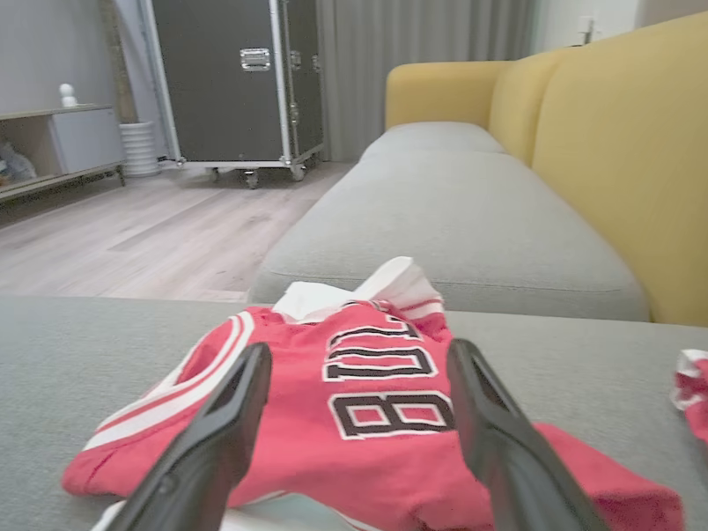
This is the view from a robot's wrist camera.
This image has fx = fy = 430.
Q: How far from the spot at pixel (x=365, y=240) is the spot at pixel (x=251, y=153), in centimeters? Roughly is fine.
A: ~220 centimeters
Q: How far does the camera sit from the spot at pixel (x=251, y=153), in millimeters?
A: ~2679 millimeters
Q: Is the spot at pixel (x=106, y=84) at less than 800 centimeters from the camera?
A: Yep
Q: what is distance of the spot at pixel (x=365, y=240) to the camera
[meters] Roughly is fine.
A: ~0.66 meters
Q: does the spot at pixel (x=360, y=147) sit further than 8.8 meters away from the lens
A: Nope
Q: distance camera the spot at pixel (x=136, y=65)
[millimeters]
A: ~3361 millimeters
